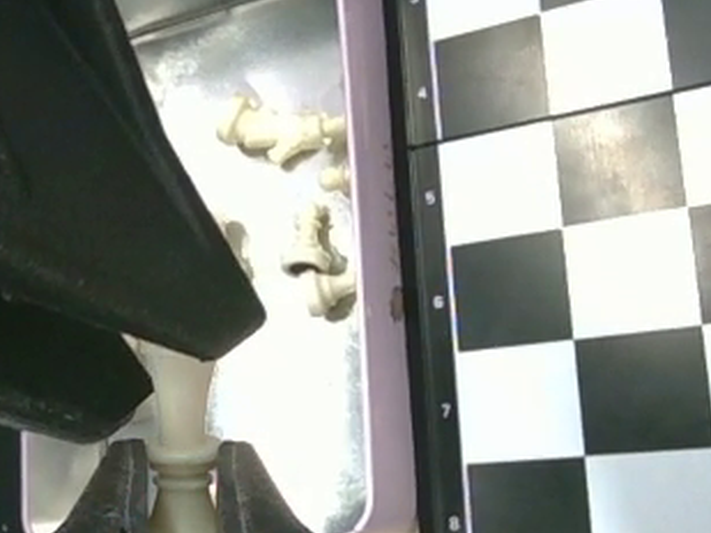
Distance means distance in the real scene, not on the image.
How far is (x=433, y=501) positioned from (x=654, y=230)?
3.68 inches

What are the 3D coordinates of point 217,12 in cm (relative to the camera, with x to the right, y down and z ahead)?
(-5.0, -9.0, 36.2)

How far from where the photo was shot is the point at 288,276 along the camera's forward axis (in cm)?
32.9

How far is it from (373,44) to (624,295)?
10.4cm

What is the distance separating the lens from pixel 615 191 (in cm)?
28.6

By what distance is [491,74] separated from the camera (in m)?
0.307

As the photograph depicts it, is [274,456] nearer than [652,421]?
No

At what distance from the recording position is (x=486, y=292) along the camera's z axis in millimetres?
292

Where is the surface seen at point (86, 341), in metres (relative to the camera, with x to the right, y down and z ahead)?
(-0.041, 0.011, 0.149)

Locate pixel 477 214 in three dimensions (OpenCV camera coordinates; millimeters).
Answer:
(33, -14, 298)

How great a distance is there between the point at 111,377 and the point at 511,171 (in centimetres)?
17.4

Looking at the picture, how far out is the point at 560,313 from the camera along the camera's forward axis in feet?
0.931

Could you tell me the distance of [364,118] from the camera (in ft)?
0.953

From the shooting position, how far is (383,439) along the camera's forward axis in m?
0.268

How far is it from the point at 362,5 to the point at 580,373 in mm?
124

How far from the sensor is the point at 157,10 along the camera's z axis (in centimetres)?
35.8

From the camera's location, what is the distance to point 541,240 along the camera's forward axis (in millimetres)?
290

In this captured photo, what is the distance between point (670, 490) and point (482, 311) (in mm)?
68

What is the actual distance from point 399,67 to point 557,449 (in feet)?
0.409
